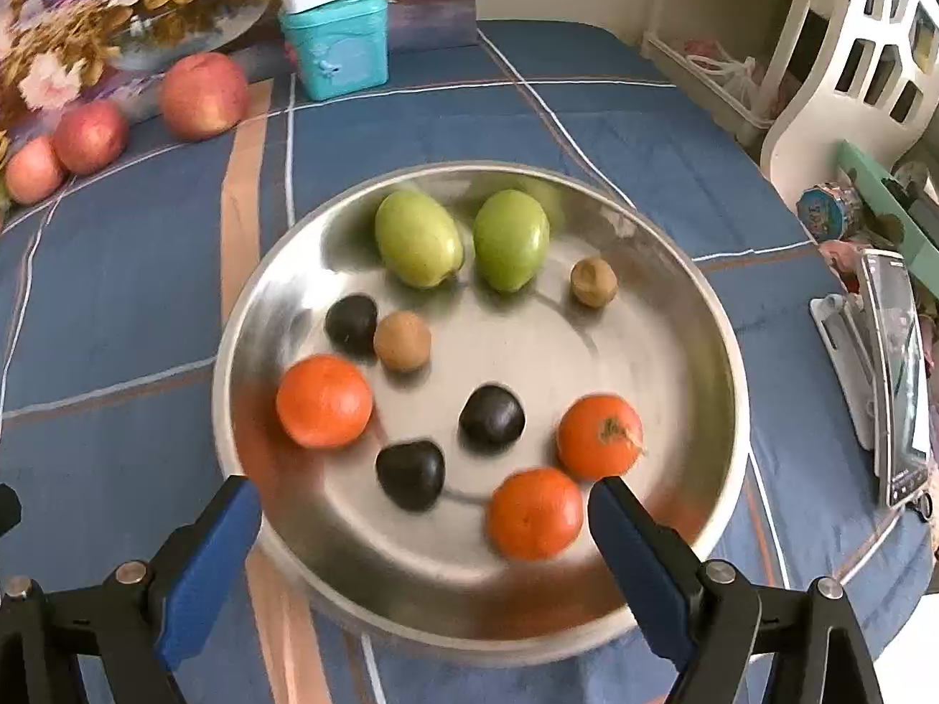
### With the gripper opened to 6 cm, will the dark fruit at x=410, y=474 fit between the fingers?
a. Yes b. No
a. Yes

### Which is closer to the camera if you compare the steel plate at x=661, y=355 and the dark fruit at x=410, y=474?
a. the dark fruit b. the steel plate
a. the dark fruit

